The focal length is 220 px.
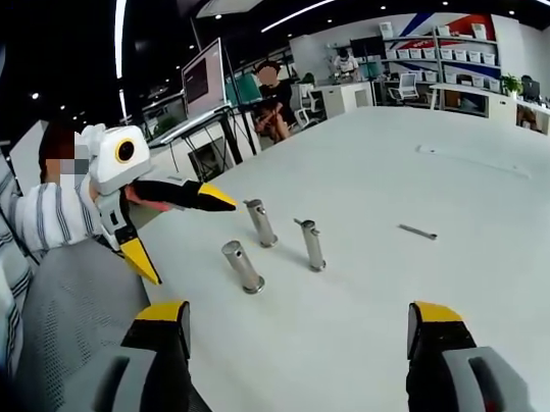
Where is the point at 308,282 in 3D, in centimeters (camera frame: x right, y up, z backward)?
(3.6, -8.3, -22.1)

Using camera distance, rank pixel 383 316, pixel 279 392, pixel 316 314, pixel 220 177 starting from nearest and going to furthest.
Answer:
pixel 279 392, pixel 383 316, pixel 316 314, pixel 220 177

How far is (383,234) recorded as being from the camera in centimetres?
24.6

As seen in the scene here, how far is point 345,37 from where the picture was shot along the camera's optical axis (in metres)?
4.12

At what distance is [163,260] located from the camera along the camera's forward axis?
0.33 m

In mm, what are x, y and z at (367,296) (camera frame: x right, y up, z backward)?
(89, -88, -183)

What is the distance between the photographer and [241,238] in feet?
1.07

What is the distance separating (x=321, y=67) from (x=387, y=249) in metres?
6.18

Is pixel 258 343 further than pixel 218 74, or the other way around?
pixel 218 74

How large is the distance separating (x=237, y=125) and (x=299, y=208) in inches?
78.46

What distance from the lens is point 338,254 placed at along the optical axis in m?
0.24

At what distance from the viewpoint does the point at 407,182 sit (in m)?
0.32

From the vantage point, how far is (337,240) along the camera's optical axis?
0.26 metres

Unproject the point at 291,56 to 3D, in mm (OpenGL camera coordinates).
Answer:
(397, 4290, -5125)

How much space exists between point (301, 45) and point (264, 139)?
14.909 ft

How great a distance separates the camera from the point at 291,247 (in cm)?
27.7

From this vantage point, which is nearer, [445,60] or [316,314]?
[316,314]

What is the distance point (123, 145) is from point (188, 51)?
208.53 inches

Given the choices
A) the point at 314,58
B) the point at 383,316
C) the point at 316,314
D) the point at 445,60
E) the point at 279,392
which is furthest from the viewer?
the point at 314,58

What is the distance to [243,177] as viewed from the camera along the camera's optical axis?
52.8 cm

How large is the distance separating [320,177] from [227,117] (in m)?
0.59

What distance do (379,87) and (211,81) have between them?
4739mm

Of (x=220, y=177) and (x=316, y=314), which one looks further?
(x=220, y=177)
